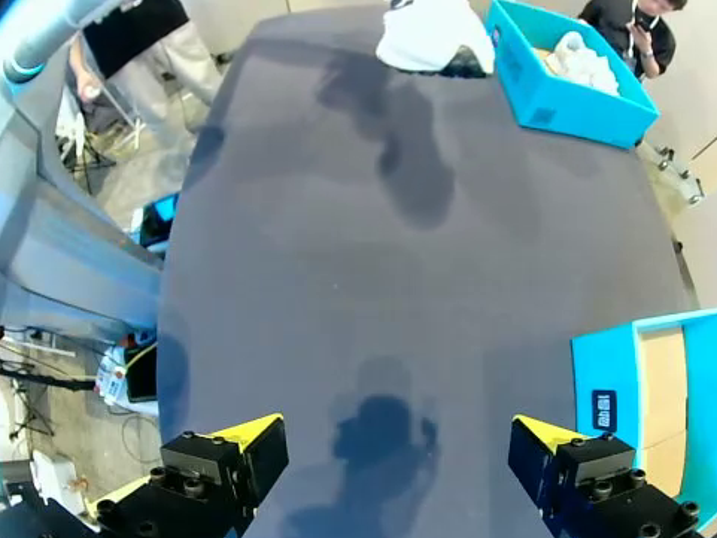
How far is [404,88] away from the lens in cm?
55.7

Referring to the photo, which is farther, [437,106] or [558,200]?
[437,106]

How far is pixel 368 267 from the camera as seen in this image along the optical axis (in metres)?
0.436

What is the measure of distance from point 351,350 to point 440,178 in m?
0.299

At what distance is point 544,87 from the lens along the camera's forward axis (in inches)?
15.83

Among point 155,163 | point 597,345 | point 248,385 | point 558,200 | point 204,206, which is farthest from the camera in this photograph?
point 155,163

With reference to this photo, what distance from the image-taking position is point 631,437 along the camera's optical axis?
8.34 inches

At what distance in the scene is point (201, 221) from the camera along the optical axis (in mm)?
492

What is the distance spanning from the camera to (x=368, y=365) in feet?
1.289

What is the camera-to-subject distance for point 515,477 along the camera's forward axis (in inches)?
12.60

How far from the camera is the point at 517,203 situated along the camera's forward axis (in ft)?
1.485

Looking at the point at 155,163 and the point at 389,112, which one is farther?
the point at 155,163

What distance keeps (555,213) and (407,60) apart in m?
0.358

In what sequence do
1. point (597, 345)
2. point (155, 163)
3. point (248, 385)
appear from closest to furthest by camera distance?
point (597, 345) → point (248, 385) → point (155, 163)

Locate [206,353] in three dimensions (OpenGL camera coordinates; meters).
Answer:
(-0.230, -0.118, -0.417)

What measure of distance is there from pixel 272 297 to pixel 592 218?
54.5 cm

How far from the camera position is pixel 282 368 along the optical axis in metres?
0.401

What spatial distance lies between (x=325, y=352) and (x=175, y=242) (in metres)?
0.334

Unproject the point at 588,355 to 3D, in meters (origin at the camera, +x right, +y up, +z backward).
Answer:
(0.308, -0.110, -0.329)

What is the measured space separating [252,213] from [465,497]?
52.7 cm

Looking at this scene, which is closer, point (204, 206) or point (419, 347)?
point (419, 347)

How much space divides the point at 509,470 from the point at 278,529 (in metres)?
0.344

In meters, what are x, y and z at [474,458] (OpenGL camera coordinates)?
(0.149, -0.248, -0.338)
